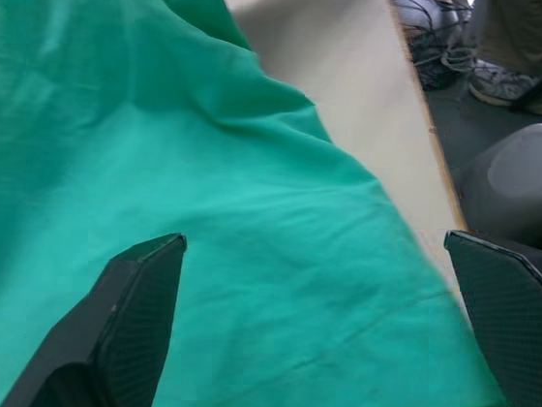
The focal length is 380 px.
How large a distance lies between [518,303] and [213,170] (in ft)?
0.467

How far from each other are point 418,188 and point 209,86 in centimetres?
11.8

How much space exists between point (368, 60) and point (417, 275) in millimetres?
151

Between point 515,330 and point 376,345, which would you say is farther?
point 376,345

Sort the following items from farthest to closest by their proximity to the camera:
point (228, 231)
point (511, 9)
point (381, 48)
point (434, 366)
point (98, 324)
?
point (511, 9)
point (381, 48)
point (228, 231)
point (434, 366)
point (98, 324)

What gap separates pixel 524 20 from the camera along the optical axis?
3.079 ft

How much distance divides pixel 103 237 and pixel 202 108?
8.6 cm

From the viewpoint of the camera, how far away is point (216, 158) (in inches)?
7.58

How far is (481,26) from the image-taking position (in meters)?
0.982

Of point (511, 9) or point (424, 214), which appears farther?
point (511, 9)

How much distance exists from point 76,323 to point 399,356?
8.8 centimetres

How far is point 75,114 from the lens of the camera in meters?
0.210

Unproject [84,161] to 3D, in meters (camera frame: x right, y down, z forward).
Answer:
(-0.097, -0.022, 0.200)

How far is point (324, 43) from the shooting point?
24.8 centimetres

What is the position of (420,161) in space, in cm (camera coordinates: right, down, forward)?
(6.7, -1.9, 17.0)

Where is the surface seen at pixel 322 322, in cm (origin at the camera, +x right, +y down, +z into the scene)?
(1.6, 3.8, 12.0)

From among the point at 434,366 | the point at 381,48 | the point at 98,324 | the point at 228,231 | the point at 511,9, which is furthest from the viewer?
the point at 511,9

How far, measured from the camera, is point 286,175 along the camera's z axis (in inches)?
6.98

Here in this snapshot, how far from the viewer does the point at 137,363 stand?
67 millimetres

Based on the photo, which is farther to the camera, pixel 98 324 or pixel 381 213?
pixel 381 213

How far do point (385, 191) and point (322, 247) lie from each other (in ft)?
0.143

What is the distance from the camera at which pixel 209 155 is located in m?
0.194

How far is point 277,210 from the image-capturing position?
0.148m
